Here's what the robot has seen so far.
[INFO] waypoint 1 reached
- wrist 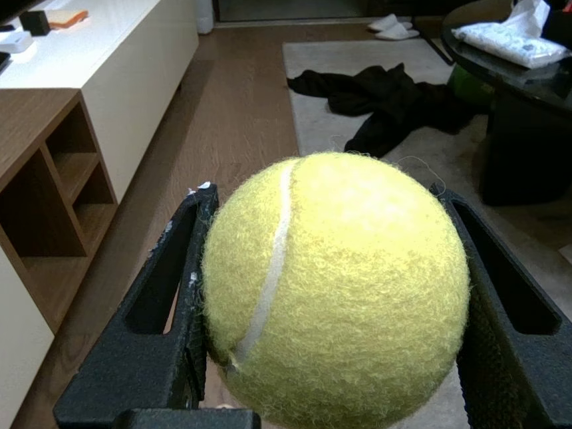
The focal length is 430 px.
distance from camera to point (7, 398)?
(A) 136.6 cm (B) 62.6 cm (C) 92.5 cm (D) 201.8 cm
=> B
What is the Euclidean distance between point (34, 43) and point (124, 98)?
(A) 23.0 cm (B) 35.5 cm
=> A
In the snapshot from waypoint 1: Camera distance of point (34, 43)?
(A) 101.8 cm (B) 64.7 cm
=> A
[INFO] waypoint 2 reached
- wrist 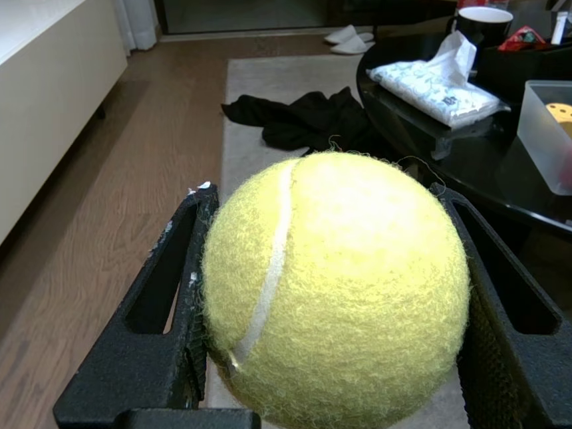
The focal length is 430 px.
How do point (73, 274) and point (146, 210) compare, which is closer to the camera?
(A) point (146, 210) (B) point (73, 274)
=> B
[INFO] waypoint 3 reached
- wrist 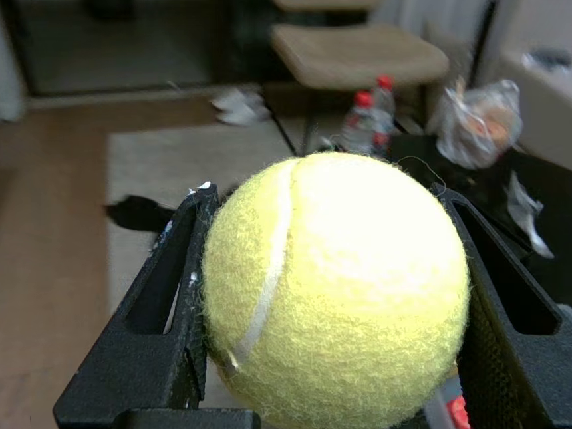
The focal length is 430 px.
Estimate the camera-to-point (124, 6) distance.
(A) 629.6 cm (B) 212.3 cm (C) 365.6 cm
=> B
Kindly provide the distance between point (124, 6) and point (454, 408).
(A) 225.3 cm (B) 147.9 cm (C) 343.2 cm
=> A
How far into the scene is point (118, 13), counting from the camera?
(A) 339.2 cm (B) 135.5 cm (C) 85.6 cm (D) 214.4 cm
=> D
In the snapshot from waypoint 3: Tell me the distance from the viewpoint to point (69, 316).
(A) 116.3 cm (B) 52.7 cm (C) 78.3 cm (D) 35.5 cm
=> A
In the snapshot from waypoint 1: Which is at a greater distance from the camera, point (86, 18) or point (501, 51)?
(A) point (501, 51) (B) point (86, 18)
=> B
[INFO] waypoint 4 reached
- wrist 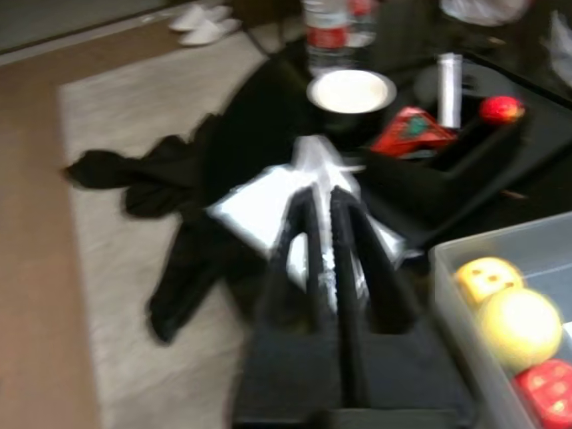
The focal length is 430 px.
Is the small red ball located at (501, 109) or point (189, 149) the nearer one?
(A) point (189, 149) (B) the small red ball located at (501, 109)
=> B
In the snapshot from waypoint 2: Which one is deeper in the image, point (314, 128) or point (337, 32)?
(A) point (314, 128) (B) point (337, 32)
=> B
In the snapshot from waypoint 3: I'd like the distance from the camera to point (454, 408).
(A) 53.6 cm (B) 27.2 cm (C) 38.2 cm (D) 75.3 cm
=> A
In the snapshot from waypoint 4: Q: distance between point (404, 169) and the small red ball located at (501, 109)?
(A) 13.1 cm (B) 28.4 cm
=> A
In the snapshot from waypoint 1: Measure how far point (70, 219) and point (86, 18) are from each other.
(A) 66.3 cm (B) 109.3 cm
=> A
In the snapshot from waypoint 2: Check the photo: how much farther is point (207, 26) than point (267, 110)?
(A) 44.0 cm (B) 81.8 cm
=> B
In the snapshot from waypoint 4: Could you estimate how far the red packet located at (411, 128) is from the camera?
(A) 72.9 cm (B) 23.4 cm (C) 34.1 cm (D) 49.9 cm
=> D
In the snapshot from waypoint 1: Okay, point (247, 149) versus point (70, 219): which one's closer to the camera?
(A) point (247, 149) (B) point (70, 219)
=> B
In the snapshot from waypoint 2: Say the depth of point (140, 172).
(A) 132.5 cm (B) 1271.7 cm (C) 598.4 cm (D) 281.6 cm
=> A
